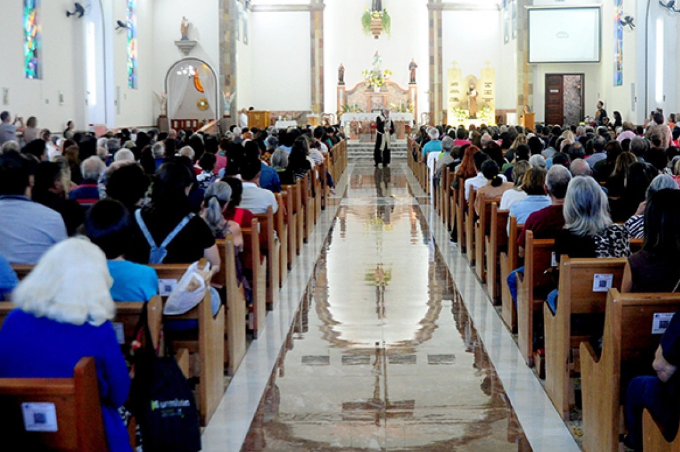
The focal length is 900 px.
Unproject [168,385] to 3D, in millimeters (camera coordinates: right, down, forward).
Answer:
(-532, 494, 2863)

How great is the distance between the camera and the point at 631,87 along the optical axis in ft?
61.5

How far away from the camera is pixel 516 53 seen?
22.0m

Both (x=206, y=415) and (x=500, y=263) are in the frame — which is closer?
(x=206, y=415)

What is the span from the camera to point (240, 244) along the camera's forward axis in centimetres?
512

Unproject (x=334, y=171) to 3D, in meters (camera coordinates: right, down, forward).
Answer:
(-0.09, -0.92, 14.89)

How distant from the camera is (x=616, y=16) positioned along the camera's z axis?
1975 cm

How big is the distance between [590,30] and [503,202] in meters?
16.3

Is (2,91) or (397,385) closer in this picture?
(397,385)

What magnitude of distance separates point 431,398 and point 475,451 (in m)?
0.68

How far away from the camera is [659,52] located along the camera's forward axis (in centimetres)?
1762

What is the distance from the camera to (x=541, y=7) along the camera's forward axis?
21054 mm

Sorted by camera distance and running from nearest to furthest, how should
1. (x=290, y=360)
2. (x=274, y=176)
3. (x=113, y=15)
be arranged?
(x=290, y=360) < (x=274, y=176) < (x=113, y=15)

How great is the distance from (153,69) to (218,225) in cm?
1767

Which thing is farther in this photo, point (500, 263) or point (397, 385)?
point (500, 263)

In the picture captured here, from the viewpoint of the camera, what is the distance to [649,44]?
17702 millimetres

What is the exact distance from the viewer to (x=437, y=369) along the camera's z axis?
4.75 m

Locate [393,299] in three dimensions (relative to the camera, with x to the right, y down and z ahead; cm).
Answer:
(38, 52, 642)

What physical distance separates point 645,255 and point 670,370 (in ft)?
2.60

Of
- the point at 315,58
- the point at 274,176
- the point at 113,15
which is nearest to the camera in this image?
the point at 274,176

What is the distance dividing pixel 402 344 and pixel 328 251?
3.35m

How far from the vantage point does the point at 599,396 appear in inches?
132

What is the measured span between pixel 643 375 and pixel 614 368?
0.12m
